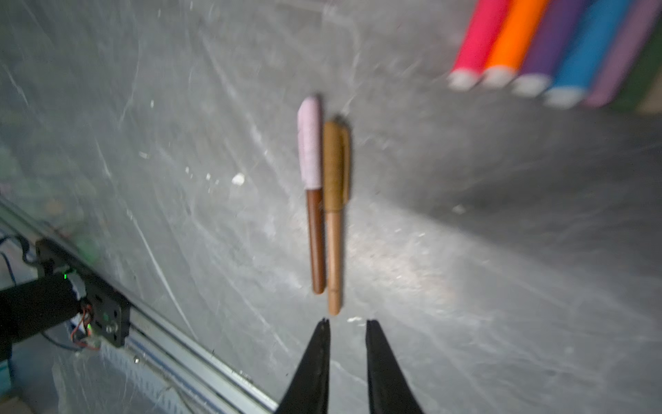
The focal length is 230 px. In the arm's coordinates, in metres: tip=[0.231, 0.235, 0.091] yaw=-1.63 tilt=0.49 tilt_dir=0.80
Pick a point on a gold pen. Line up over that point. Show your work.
Gold pen: at (333, 258)
Where the gripper would land: (385, 256)
Offset right in the picture ≈ -0.037 m
Offset up in the picture ≈ -0.002 m
Picture right, in the arm's axes = (cos(yaw), sin(yaw)) = (cos(-1.63), sin(-1.63)) = (-0.059, -0.998)
Picture up, in the arm's axes = (-sin(yaw), cos(yaw)) = (0.998, -0.059)
Move = offset right * picture right + offset up * picture up = -0.037 * (-0.059, -0.998) + (-0.002) * (0.998, -0.059) = (0.000, 0.037) m
Target = tip + move = (0.231, 0.235) + (0.000, 0.037) = (0.231, 0.272) m
Distance to move = sqrt(0.000^2 + 0.037^2) = 0.037 m
Already lined up (within 0.02 m)? 0.037 >= 0.02, so no
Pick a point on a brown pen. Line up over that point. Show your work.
Brown pen: at (317, 243)
Where the gripper would land: (385, 256)
Offset right in the picture ≈ -0.051 m
Offset up in the picture ≈ 0.007 m
Picture right, in the arm's axes = (cos(yaw), sin(yaw)) = (cos(-1.63), sin(-1.63)) = (-0.059, -0.998)
Picture up, in the arm's axes = (-sin(yaw), cos(yaw)) = (0.998, -0.059)
Move = offset right * picture right + offset up * picture up = -0.051 * (-0.059, -0.998) + 0.007 * (0.998, -0.059) = (0.010, 0.050) m
Target = tip + move = (0.231, 0.235) + (0.010, 0.050) = (0.241, 0.285) m
Distance to move = sqrt(0.010^2 + 0.050^2) = 0.051 m
Already lined up (within 0.02 m)? 0.051 >= 0.02, so no
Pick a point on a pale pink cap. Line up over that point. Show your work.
Pale pink cap: at (310, 143)
Where the gripper would land: (385, 256)
Offset right in the picture ≈ -0.052 m
Offset up in the picture ≈ 0.076 m
Picture right, in the arm's axes = (cos(yaw), sin(yaw)) = (cos(-1.63), sin(-1.63)) = (-0.059, -0.998)
Picture up, in the arm's axes = (-sin(yaw), cos(yaw)) = (0.998, -0.059)
Move = offset right * picture right + offset up * picture up = -0.052 * (-0.059, -0.998) + 0.076 * (0.998, -0.059) = (0.079, 0.047) m
Target = tip + move = (0.231, 0.235) + (0.079, 0.047) = (0.310, 0.282) m
Distance to move = sqrt(0.079^2 + 0.047^2) = 0.092 m
Already lined up (within 0.02 m)? 0.092 >= 0.02, so no
